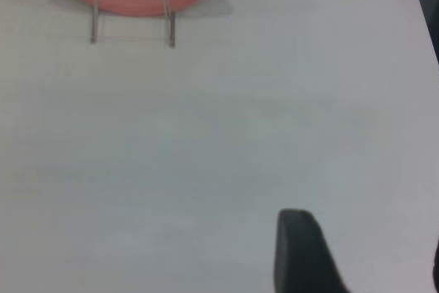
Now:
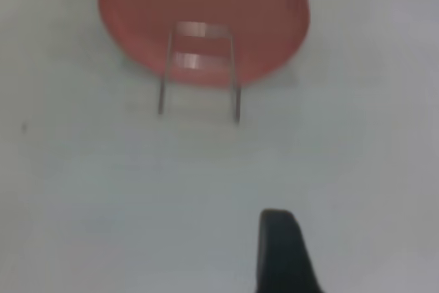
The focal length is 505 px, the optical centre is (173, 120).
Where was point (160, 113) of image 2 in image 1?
[93, 42]
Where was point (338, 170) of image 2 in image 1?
[273, 86]
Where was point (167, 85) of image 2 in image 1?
[100, 14]
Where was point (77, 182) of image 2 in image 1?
[6, 109]
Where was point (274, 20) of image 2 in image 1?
out of view
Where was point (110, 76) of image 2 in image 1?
[39, 10]
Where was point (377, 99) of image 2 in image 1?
[307, 22]
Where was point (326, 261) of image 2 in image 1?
[266, 167]
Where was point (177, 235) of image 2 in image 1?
[116, 154]
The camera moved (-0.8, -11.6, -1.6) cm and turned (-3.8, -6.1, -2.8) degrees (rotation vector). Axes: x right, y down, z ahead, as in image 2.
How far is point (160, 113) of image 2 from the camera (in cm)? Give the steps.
Same point in image 1: (93, 42)
Lens distortion: small
Corrected for the turn = (93, 42) rotated by (3.8, 6.1, 2.8) degrees = (151, 6)
Parallax in y = 6 - 113 = -107 px
Pixels from centre = 6 - 120 = -114 px
Depth = (focal length * move down - pixels from centre * move ahead) / parallax = (505 * (-11.6) - (-114) * (-1.6)) / (-107) = (-5858 - 182.4) / (-107) = -6040.4 / (-107) = 56.5 cm
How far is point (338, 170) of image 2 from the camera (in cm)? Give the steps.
Same point in image 1: (273, 86)
Lens distortion: small
Corrected for the turn = (273, 86) rotated by (3.8, 6.1, 2.8) degrees = (334, 57)
Parallax in y = 57 - 170 = -113 px
Pixels from centre = 57 - 120 = -63 px
Depth = (focal length * move down - pixels from centre * move ahead) / parallax = (505 * (-11.6) - (-63) * (-1.6)) / (-113) = (-5858 - 100.8) / (-113) = -5958.8 / (-113) = 52.7 cm
